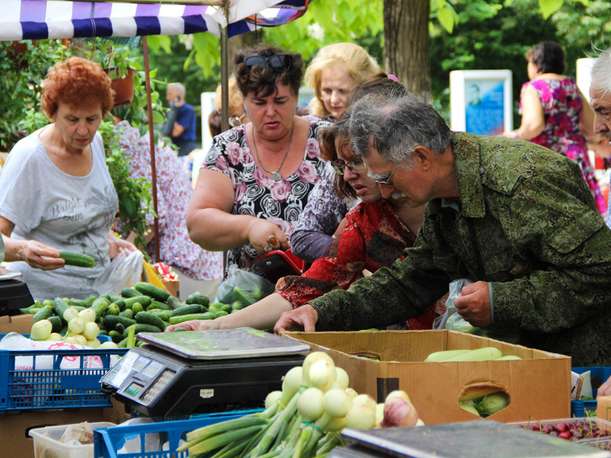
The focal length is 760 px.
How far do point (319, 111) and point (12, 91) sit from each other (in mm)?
2656

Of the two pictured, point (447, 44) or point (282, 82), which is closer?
point (282, 82)

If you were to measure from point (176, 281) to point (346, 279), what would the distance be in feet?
9.18

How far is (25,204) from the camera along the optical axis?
4.18m

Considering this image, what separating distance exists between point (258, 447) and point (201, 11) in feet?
12.7

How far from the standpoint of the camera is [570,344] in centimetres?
227

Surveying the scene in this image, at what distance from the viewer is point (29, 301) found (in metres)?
3.24

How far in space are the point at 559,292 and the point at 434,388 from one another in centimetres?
66

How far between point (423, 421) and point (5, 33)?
395 centimetres

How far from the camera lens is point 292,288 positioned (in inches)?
109

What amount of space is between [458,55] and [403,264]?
18.9 meters

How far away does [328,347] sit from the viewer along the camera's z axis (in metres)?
2.11

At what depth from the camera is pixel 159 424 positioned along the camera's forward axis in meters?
1.58

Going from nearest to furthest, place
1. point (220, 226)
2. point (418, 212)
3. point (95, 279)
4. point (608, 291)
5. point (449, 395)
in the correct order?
1. point (449, 395)
2. point (608, 291)
3. point (418, 212)
4. point (220, 226)
5. point (95, 279)

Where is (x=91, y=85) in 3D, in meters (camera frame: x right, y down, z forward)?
(-1.21, -0.81, 4.27)

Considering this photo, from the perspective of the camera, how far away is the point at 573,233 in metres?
2.08

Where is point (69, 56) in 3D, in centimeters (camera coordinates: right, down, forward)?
(-188, -137, 601)

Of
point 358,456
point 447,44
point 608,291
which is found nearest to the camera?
point 358,456

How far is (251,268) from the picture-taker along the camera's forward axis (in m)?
3.57

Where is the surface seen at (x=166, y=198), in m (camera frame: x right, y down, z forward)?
(-1.19, -0.26, 6.46)

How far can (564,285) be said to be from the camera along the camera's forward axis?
6.94ft

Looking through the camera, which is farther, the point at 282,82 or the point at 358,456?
the point at 282,82

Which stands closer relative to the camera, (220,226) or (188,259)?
(220,226)
